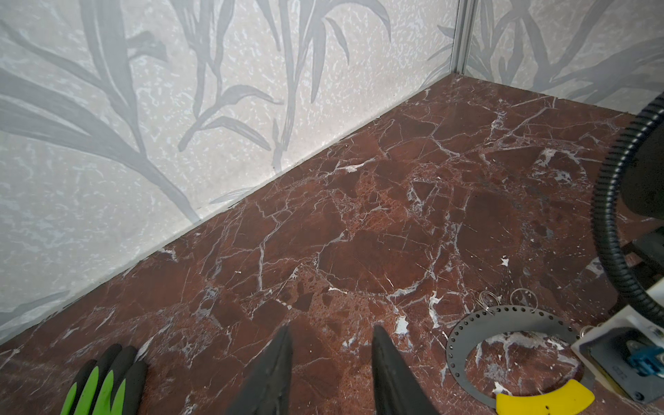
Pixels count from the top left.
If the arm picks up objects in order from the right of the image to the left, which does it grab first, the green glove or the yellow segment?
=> the yellow segment
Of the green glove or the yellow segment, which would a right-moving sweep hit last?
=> the yellow segment
